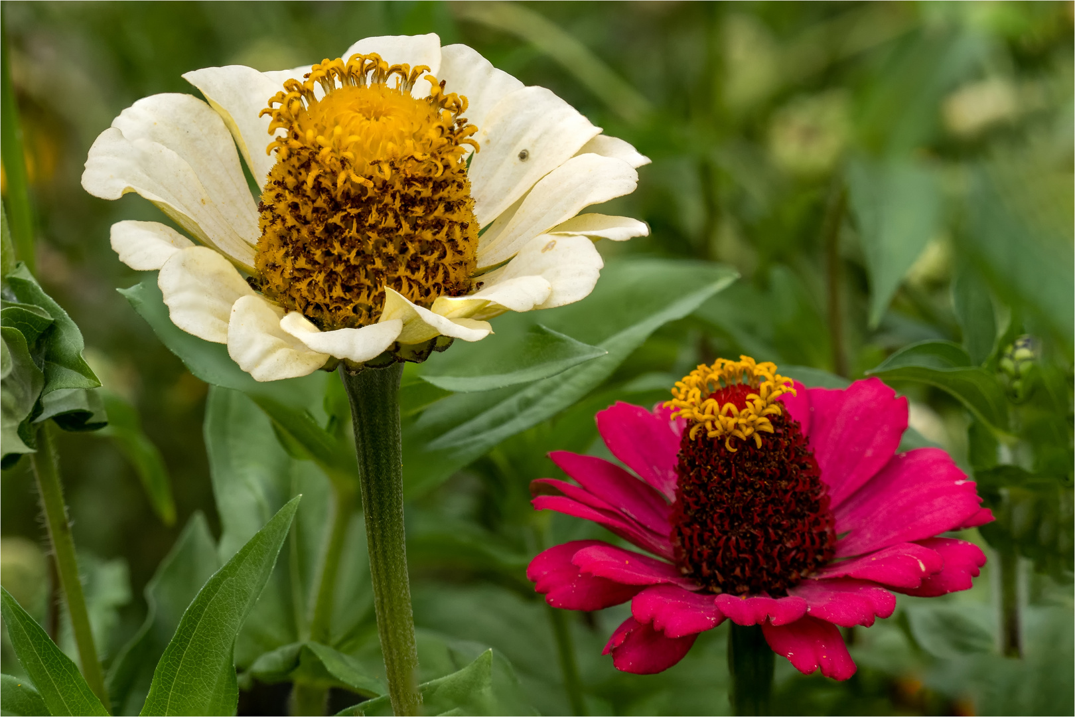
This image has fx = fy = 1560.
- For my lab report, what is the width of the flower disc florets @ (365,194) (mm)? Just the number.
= 22
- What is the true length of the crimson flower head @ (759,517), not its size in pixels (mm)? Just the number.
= 53
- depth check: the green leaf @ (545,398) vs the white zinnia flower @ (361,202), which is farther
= green leaf
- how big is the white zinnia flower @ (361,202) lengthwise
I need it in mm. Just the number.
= 58
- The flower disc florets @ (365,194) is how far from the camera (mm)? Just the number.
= 163
